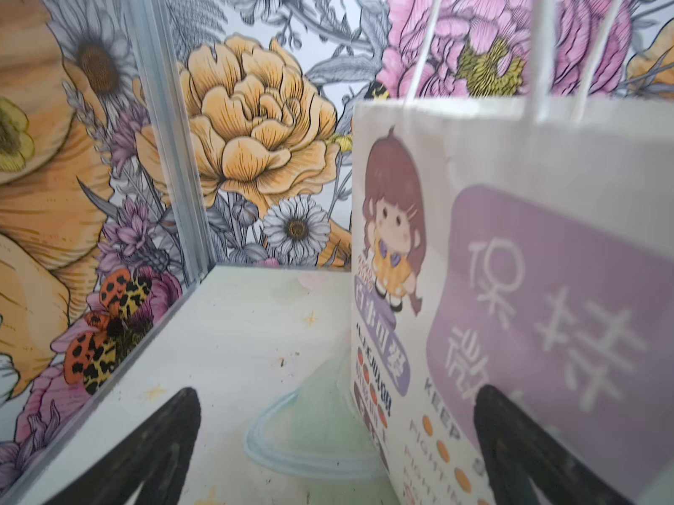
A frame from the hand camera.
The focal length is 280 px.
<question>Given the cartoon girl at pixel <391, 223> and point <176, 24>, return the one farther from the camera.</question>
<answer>Point <176, 24></answer>
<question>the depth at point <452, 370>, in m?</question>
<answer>0.12 m</answer>
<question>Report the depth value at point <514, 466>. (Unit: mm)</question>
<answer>82 mm</answer>
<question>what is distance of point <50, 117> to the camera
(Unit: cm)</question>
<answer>29 cm</answer>
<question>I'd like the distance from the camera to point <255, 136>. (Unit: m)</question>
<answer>0.47 m</answer>
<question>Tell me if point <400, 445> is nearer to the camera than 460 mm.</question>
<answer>Yes</answer>
